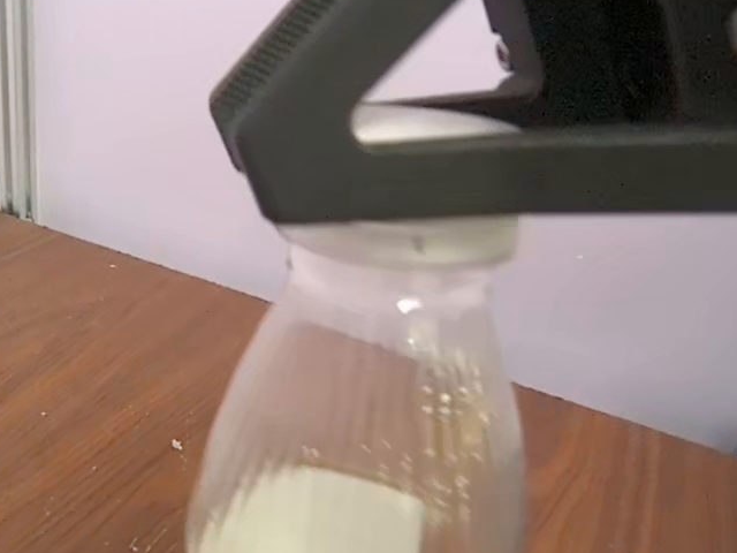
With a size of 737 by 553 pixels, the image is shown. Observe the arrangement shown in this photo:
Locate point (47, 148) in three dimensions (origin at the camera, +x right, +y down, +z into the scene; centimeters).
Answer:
(-33.5, -12.2, 76.2)

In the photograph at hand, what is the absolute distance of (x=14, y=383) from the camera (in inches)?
19.22

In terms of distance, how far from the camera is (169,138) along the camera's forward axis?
0.718m

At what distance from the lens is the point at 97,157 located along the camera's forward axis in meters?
0.748

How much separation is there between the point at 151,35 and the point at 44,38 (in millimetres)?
125

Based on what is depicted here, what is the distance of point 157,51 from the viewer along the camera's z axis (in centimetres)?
69.7

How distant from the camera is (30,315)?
0.572 metres

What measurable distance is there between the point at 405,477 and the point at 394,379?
0.050ft

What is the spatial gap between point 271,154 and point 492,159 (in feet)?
0.097

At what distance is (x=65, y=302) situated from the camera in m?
0.603

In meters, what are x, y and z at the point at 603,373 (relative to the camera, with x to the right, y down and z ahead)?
(0.177, 0.075, 0.657)

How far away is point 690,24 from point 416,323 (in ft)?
0.172

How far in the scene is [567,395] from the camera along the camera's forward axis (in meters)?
0.670

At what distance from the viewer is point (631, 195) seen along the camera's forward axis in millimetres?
111

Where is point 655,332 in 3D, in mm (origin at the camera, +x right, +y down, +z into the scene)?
(207, 42, 634)

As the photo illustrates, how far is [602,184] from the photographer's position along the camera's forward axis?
0.111 metres
